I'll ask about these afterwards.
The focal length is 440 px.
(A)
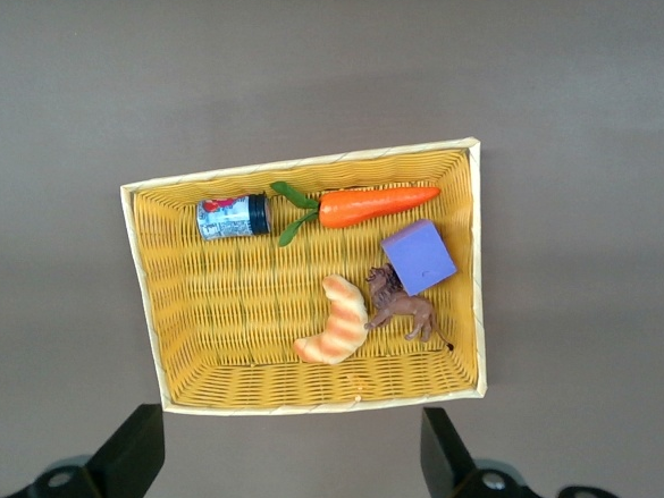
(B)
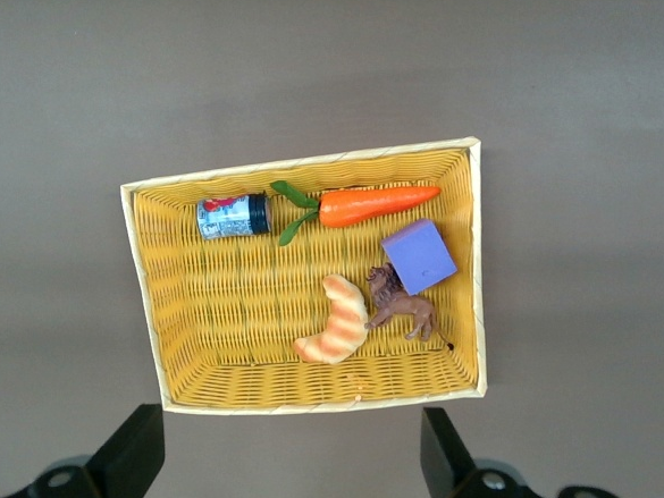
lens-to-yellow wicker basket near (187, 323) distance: 22 inches
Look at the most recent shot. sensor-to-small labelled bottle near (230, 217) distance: 19 inches
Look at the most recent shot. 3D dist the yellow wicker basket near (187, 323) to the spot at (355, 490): 13 inches
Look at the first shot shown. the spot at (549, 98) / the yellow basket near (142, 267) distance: 20 inches
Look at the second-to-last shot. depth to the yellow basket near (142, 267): 20 inches
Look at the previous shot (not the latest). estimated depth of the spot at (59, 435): 24 inches
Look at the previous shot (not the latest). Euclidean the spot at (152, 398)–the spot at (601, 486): 24 inches
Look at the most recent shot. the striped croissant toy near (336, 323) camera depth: 21 inches
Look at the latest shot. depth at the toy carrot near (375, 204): 20 inches
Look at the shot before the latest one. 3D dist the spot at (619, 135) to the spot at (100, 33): 25 inches
